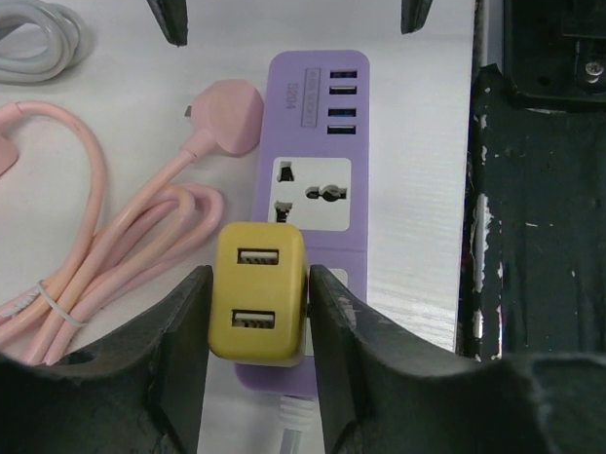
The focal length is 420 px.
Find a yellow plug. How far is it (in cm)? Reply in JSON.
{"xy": [258, 297], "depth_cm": 11.7}
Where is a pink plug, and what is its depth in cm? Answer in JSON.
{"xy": [227, 108], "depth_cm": 20.4}
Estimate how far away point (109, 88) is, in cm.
25.6
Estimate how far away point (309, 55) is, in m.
0.206
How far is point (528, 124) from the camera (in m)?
0.208
